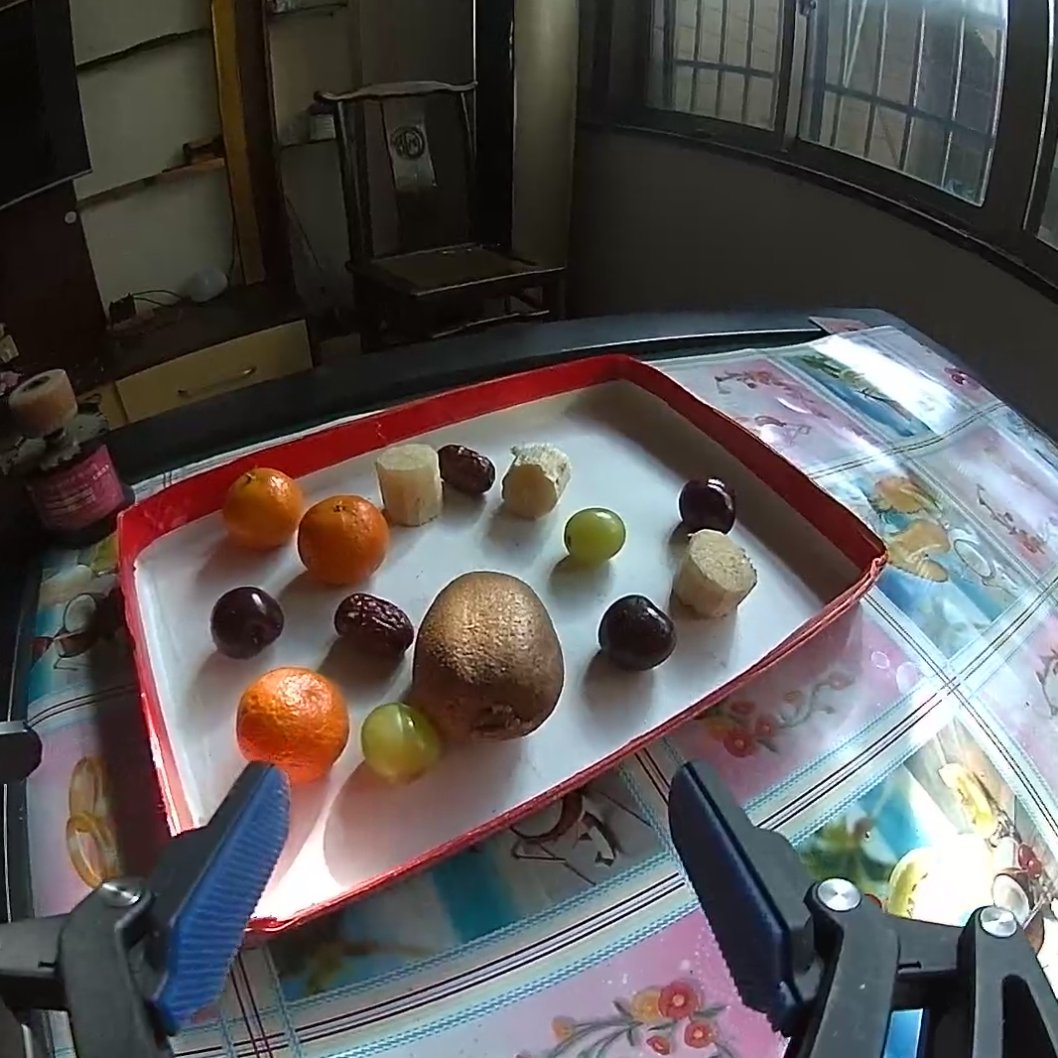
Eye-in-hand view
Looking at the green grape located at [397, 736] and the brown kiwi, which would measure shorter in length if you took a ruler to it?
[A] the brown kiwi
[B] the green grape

[B] the green grape

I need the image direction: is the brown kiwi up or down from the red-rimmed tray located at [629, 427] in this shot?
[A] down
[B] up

[A] down

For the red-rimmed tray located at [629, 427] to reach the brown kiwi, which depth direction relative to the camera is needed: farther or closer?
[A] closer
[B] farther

[A] closer

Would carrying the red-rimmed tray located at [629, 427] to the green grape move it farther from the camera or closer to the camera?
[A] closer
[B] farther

[A] closer

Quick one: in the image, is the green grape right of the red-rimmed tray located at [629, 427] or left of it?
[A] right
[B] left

[B] left

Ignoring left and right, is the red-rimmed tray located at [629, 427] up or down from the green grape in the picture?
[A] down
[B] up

[B] up

